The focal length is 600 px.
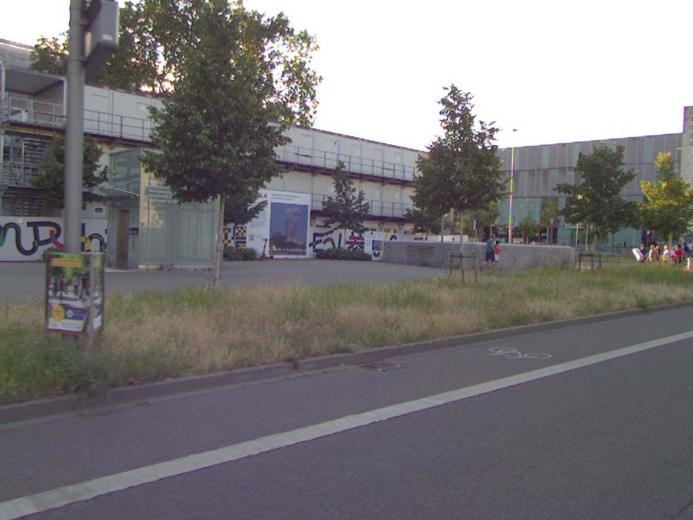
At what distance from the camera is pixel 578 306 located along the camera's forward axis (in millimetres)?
13255

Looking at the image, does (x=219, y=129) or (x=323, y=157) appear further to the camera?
(x=323, y=157)

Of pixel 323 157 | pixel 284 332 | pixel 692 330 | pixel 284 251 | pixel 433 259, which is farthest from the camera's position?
pixel 323 157

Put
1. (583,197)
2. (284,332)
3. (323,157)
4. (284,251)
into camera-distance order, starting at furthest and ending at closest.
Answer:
(323,157)
(284,251)
(583,197)
(284,332)

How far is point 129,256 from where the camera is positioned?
21040mm

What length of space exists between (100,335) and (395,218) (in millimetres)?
40921

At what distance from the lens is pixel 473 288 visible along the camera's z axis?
52.6 feet

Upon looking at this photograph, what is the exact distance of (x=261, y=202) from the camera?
106 ft

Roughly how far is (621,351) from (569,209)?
57.4ft

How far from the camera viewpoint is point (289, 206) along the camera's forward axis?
3690 cm

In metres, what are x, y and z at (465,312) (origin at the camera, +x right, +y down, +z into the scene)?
(2.21, 0.95, 11.65)

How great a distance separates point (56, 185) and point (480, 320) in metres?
21.6

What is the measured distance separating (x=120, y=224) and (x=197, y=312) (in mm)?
15157

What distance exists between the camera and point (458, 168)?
1918 cm

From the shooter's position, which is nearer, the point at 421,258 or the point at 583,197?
the point at 583,197

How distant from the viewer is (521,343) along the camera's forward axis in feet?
31.4

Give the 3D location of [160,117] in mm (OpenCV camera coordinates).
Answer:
(-3962, -2925, 12283)

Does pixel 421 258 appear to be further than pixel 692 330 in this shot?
Yes

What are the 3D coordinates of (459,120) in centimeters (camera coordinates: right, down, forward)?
(342, -411, 1860)

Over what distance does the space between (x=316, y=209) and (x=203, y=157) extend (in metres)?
28.9

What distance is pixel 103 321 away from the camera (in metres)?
7.07

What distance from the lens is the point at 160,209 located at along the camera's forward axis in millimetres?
21149

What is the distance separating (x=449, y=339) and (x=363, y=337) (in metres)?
1.51
